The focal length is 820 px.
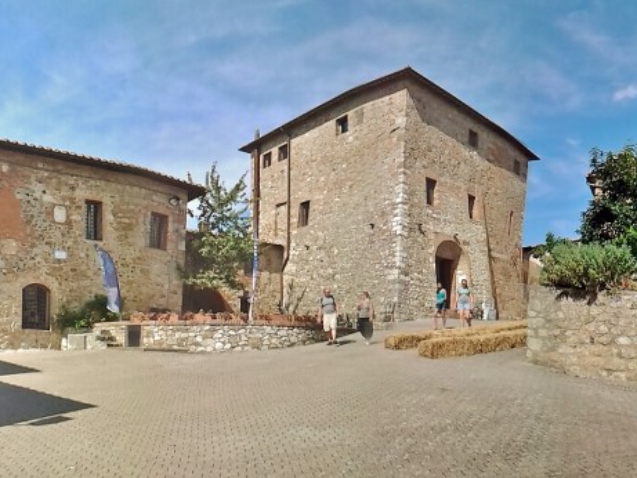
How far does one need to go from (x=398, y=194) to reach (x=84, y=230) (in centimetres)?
1127

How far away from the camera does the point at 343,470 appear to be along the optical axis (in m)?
9.77

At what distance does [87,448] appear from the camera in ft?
37.3

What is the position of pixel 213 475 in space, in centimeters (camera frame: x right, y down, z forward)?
(-123, 279, 963)

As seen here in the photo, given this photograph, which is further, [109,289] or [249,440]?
[109,289]

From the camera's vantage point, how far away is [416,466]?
32.8ft

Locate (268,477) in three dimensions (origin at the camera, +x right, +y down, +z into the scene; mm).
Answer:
(-575, 2767, 9493)

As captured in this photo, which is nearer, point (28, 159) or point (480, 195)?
point (28, 159)

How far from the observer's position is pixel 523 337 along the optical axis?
20.8 m

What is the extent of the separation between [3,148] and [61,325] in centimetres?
601

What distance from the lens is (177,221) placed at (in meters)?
30.9

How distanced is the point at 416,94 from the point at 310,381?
1721cm

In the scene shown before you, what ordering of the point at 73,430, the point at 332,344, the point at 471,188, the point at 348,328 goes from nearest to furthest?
the point at 73,430
the point at 332,344
the point at 348,328
the point at 471,188

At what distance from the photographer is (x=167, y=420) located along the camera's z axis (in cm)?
1331

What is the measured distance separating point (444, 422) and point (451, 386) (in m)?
2.81

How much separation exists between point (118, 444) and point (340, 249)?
2147 centimetres

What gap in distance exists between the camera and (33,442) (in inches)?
468

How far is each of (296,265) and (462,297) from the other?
11.5 meters

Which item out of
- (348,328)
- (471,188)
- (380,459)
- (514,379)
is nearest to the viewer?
(380,459)

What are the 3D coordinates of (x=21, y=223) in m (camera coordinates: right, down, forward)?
(-9.63, -0.52, 26.63)

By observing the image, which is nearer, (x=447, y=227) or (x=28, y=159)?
(x=28, y=159)

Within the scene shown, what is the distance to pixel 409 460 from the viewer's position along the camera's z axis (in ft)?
33.6

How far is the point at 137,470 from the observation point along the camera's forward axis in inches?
394
